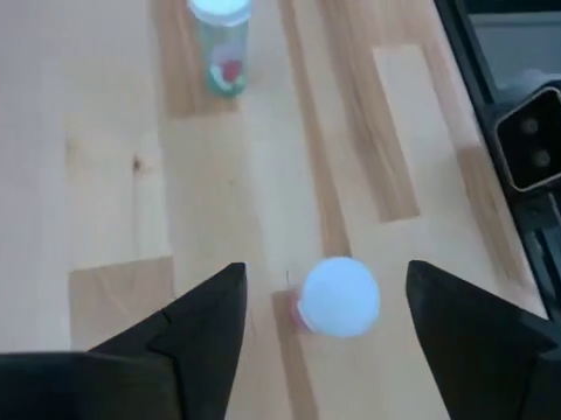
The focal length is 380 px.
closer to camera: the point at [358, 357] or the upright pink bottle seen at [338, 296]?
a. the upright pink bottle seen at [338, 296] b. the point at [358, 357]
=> a. the upright pink bottle seen at [338, 296]
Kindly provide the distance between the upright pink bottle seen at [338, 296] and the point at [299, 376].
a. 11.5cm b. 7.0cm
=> b. 7.0cm
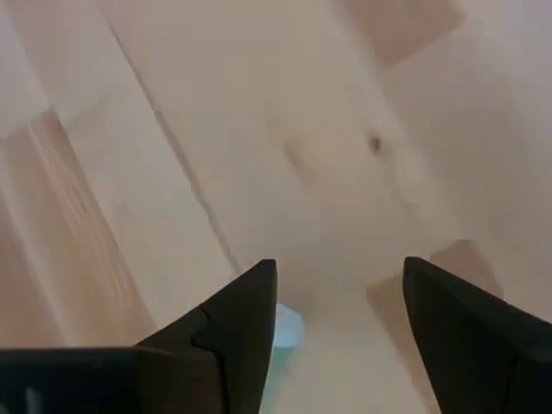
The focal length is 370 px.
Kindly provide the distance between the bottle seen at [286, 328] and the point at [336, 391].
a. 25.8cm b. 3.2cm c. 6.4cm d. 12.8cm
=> b. 3.2cm
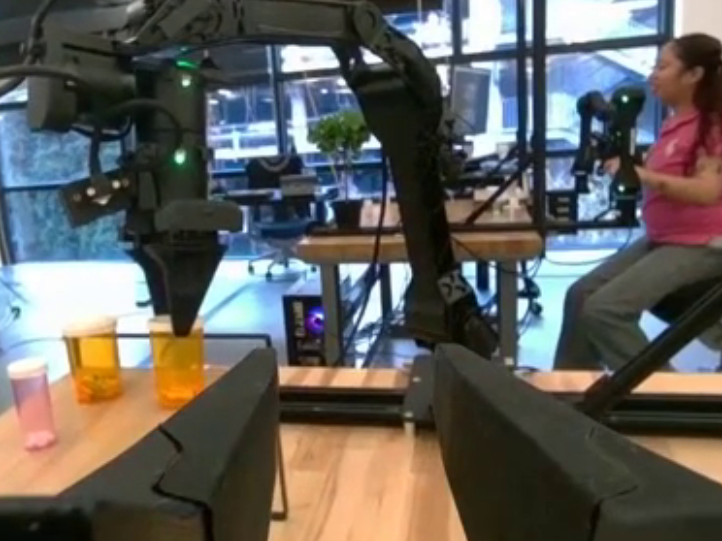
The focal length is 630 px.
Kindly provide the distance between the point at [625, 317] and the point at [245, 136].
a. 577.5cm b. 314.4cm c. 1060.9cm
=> b. 314.4cm
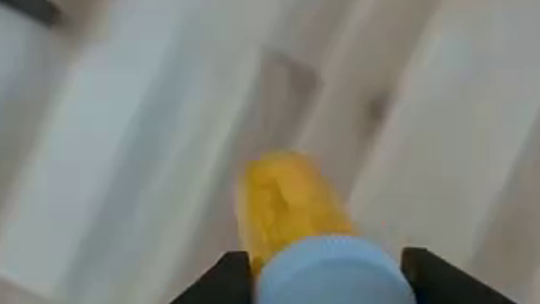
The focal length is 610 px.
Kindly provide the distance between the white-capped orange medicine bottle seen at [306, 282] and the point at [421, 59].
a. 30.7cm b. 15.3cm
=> a. 30.7cm
